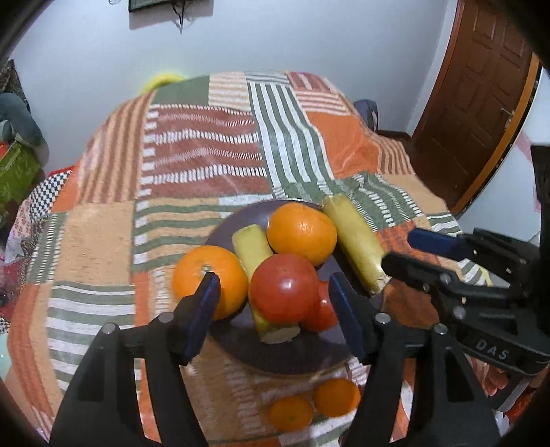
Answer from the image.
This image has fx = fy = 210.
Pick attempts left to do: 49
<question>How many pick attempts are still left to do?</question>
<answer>There are 49 pick attempts left to do.</answer>
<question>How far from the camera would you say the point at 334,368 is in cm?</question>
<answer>14.5 cm</answer>
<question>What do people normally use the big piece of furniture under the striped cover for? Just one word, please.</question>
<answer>Sleeping</answer>
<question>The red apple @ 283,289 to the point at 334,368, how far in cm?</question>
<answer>9.7 cm</answer>
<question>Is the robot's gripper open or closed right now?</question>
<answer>The gripper is open.</answer>
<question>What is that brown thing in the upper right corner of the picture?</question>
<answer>It is a brown door.</answer>
